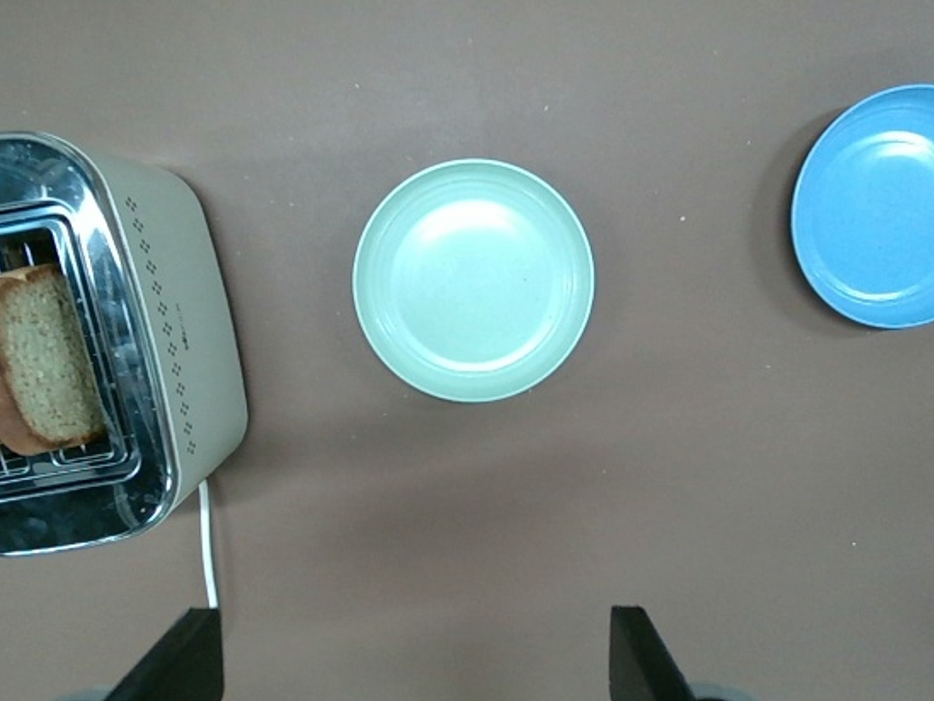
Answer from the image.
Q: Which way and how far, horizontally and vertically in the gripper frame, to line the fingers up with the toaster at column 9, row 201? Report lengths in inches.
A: 9.5 to the left and 5.5 up
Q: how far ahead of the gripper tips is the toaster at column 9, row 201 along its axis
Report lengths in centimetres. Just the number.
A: 21.3
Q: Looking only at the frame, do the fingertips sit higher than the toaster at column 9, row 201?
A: no
